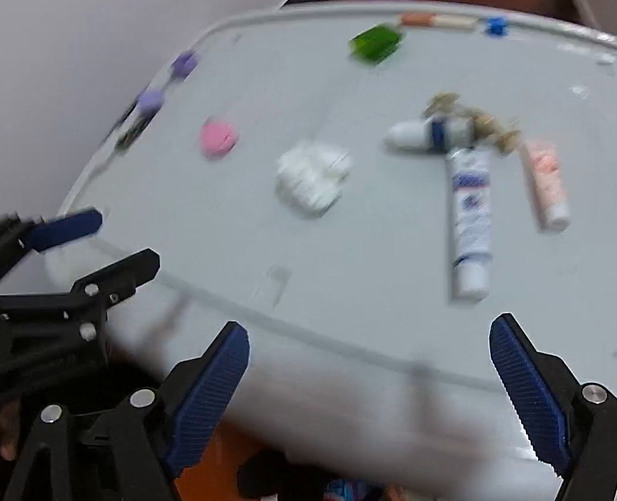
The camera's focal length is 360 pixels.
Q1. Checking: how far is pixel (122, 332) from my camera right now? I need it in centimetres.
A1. 26.3 centimetres, roughly.

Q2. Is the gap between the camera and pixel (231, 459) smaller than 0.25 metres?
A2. no

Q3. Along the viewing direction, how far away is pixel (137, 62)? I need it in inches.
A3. 25.5 inches from the camera.

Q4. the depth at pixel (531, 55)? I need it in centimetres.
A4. Roughly 26.4 centimetres from the viewpoint.

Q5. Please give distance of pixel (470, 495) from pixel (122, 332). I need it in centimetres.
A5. 27.1 centimetres or so.

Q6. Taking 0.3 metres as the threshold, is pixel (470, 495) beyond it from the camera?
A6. no

